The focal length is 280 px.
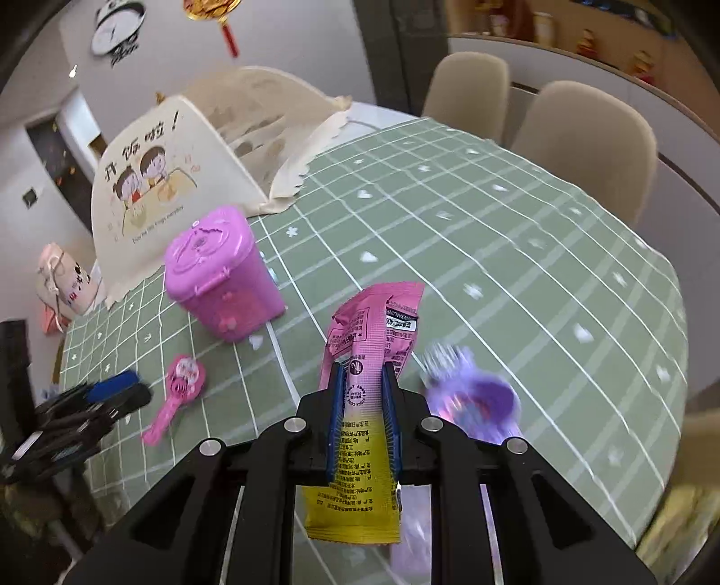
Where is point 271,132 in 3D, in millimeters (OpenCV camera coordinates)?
(-174, -334, 452)

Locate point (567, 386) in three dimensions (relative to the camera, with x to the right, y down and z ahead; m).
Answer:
(0.155, 0.063, 0.160)

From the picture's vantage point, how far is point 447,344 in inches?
7.99

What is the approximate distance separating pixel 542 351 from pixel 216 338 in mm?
294

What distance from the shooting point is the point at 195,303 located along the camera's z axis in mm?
181

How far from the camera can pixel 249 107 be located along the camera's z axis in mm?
464

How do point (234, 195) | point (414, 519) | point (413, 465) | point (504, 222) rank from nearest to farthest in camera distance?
point (413, 465)
point (414, 519)
point (504, 222)
point (234, 195)

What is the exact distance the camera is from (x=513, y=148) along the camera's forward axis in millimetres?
635

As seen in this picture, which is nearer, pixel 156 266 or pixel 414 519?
pixel 414 519

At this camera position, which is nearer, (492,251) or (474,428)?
(474,428)

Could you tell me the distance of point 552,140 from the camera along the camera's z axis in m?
0.509

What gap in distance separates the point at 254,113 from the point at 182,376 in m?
0.556

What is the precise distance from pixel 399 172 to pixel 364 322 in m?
0.300

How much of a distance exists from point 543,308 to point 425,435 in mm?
192

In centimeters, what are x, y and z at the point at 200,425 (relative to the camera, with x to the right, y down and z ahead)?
(-14.2, 10.9, 20.0)

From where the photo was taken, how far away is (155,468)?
0.178 m

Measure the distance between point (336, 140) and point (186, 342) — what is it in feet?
1.436

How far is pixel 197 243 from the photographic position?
0.185m

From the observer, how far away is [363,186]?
13.68 inches

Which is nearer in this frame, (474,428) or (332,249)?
(474,428)

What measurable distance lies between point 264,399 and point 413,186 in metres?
0.294

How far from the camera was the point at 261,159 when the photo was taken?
1.276ft

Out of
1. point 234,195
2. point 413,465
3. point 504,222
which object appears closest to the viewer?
point 413,465
